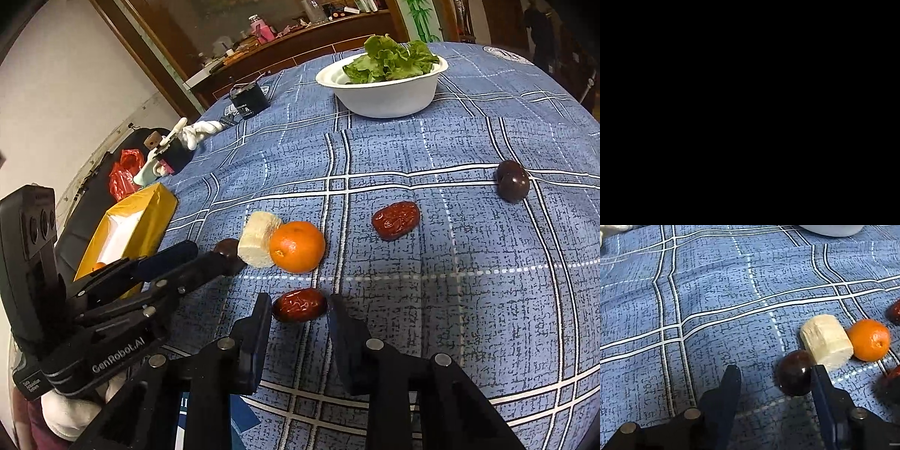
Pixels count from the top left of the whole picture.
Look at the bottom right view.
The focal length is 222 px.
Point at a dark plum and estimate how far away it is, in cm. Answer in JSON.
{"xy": [794, 372], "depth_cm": 12.3}
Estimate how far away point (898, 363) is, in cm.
15.4
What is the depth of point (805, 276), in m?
0.210
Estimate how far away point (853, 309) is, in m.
0.189
